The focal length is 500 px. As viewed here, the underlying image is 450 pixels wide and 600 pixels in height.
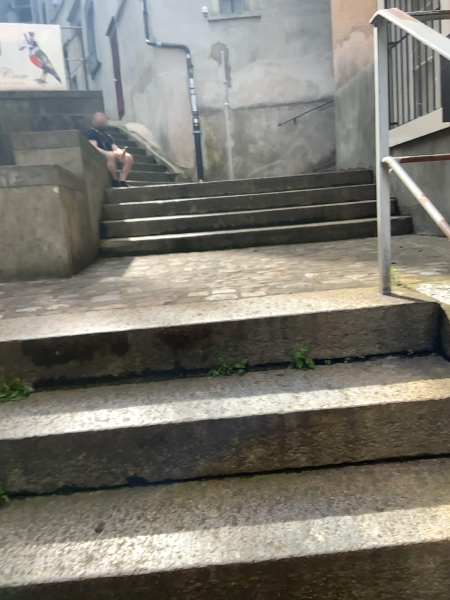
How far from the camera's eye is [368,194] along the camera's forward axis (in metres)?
4.75

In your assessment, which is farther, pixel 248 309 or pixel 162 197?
pixel 162 197

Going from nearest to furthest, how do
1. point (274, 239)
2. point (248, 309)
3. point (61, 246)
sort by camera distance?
point (248, 309), point (61, 246), point (274, 239)

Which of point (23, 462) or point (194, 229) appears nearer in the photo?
point (23, 462)

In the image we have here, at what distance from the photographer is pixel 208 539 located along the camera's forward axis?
1076mm

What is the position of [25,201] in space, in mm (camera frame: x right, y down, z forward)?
(-1153, -534, 2928)

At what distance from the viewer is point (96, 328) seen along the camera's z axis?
5.08ft

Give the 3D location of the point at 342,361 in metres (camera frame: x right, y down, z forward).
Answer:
(0.38, 0.22, 1.60)

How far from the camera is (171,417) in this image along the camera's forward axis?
1.28 m

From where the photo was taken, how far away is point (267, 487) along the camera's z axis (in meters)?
1.25

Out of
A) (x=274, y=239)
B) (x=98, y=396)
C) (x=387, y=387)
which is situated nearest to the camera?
(x=387, y=387)

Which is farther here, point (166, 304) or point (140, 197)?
point (140, 197)

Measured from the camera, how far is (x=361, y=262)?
100.0 inches

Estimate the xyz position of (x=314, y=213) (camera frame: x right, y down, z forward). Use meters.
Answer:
(0.82, -0.73, 4.60)

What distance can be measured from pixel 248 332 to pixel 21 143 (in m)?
3.00

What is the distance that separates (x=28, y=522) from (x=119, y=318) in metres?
0.67

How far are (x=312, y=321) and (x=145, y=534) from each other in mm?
790

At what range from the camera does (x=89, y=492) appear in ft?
4.20

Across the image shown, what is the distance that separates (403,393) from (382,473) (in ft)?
0.69

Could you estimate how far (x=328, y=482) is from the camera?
125 cm

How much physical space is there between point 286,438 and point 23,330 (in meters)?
0.88

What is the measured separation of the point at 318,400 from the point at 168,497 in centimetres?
45

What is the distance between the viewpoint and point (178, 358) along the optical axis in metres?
1.58
